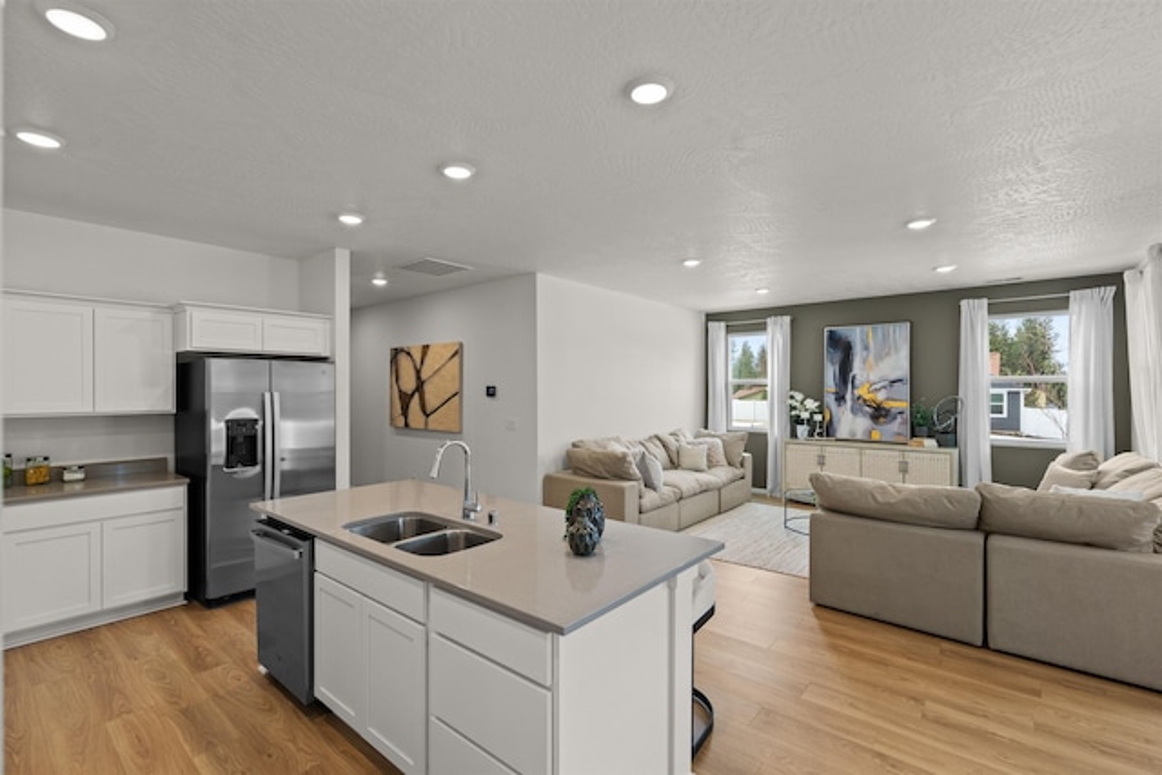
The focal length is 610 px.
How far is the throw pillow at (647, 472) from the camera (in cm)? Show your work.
Endpoints: (642, 449), (657, 490)
Real span ≈ 40.3 cm
Span in pixels = √((657 − 642)² + (490 − 449)²) = 44 px
Depth = focal length × real span ÷ span in pixels = 610 × 40.3 ÷ 44 = 558.7 cm
